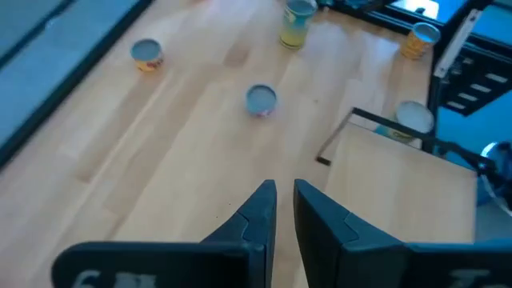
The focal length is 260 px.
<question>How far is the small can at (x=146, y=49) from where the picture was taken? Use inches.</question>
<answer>around 21.8 inches</answer>
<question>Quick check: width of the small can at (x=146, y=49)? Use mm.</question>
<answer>around 58 millimetres</answer>
